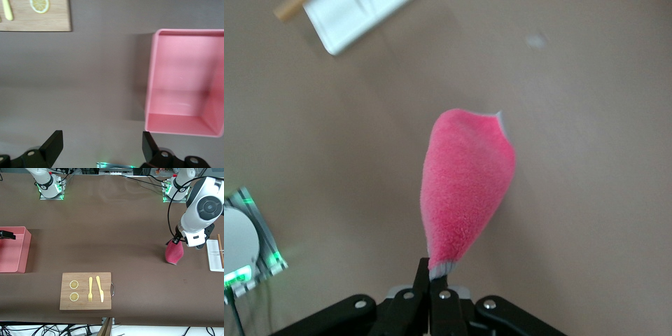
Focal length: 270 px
Prompt: In this image, which is closer: the spot at (237, 194) or the cloth @ (464, 186)?
Response: The cloth @ (464, 186)

Prompt: The spot at (337, 59) is how far from the camera?
Response: 49.7 centimeters

Prompt: Which is nearest the camera out of the spot at (383, 167) and the spot at (628, 76)?
Response: The spot at (628, 76)

Prompt: How far is the spot at (607, 281) to the cloth @ (464, 186)?
Response: 40.9 centimeters

Prompt: Judge whether the spot at (607, 281) lies more than 81 centimeters away from the camera. Answer yes or no.
Response: No

Prompt: Compute the depth of the spot at (572, 157) in camera coordinates.
Response: 42.8 centimeters

Prompt: Estimate the camera's range to the spot at (593, 56).
Response: 40.6 centimeters

